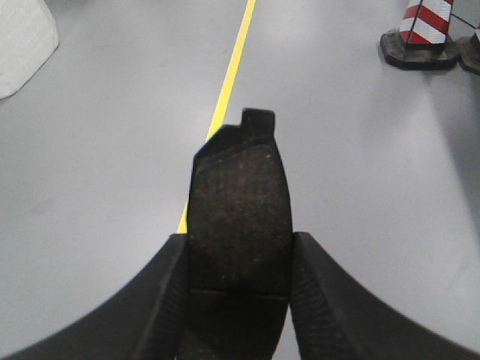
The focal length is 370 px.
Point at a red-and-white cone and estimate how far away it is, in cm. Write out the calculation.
Location: (422, 44)
Edges: (383, 34), (447, 34)
Apparent size = 447 − 383 = 64 px
Physical size ≈ 35.2 cm
Depth = focal length × physical size / apparent size = 370 × 35.2 / 64 = 203.5 cm
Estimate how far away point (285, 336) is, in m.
1.047
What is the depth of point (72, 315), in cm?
115.6
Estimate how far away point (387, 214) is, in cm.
137.6
